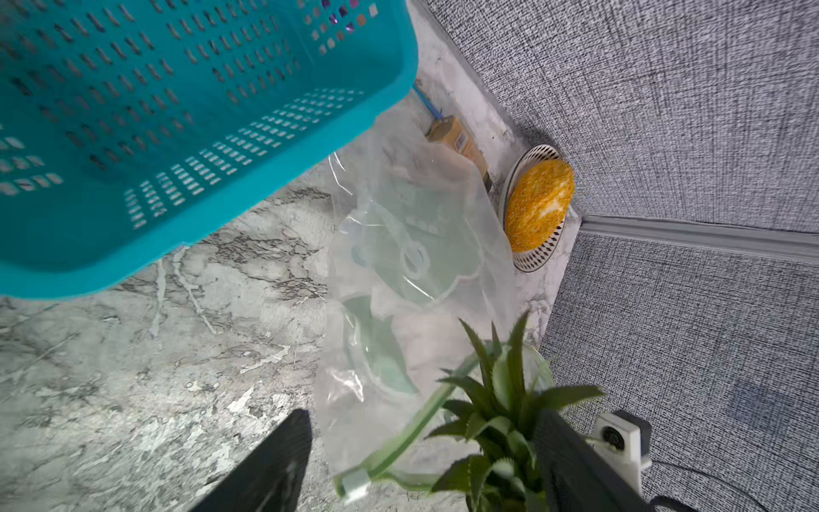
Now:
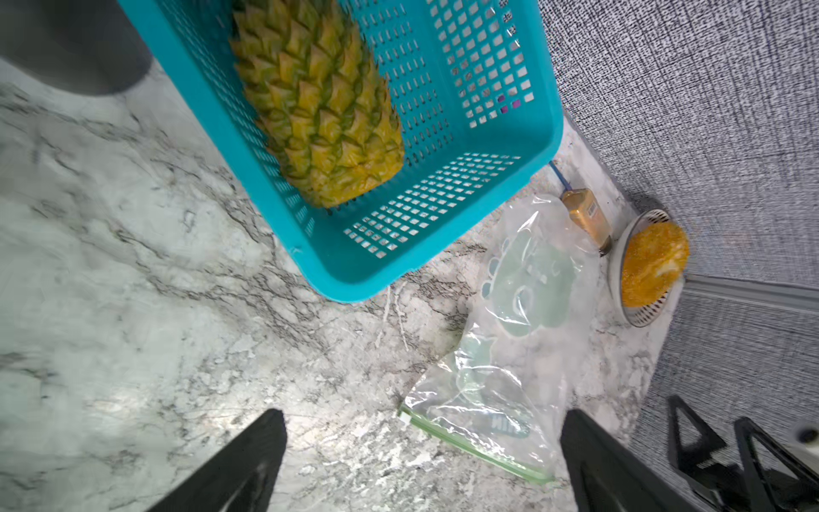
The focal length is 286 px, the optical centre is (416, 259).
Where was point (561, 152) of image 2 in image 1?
[425, 69]
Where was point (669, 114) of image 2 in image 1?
[543, 24]
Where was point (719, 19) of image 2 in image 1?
out of view
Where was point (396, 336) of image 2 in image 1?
[188, 317]
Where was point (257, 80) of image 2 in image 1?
out of view
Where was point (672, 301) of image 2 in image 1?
[569, 243]
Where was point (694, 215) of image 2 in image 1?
[583, 152]
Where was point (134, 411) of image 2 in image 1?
out of view
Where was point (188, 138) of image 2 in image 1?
out of view
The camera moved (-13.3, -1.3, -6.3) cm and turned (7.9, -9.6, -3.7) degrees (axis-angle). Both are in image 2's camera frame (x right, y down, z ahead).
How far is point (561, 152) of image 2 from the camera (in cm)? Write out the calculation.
Match in image 1: (425, 69)
Lens distortion: small, but non-square pixels can throw off triangulation
Depth by eye ≈ 42.6 cm
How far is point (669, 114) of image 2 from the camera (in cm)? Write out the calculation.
Match in image 1: (543, 24)
Lens distortion: small, but non-square pixels can throw off triangulation
Depth by eye ≈ 39.7 cm
